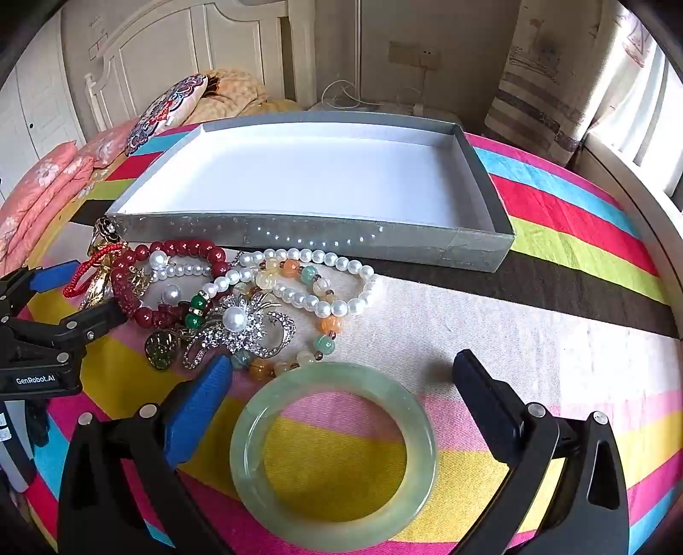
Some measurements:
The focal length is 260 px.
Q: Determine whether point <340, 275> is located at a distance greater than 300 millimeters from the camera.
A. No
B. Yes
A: A. No
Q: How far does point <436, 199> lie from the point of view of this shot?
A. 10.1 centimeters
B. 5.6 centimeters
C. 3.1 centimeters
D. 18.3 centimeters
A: D. 18.3 centimeters
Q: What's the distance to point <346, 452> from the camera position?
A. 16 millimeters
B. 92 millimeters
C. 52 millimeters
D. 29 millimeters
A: B. 92 millimeters
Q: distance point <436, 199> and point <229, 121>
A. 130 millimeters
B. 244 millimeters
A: B. 244 millimeters
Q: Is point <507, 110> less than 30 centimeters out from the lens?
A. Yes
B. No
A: B. No
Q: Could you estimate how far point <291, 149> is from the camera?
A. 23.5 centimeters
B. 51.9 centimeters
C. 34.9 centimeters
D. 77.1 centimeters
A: A. 23.5 centimeters
